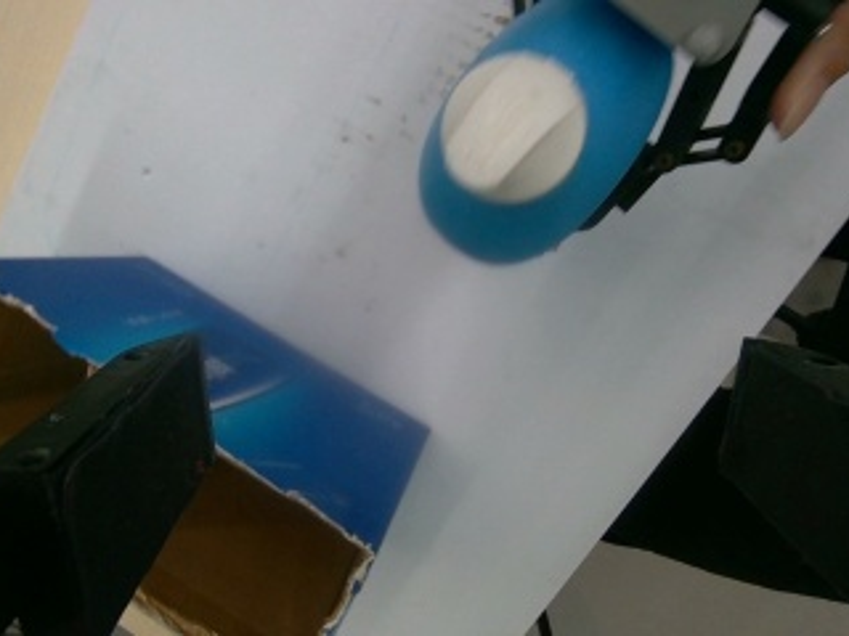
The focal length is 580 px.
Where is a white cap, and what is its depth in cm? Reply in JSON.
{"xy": [513, 120], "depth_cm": 12.1}
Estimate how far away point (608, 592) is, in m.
1.15
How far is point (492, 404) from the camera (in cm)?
39.7
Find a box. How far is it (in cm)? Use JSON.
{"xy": [248, 568], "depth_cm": 33.7}
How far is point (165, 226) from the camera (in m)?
0.42
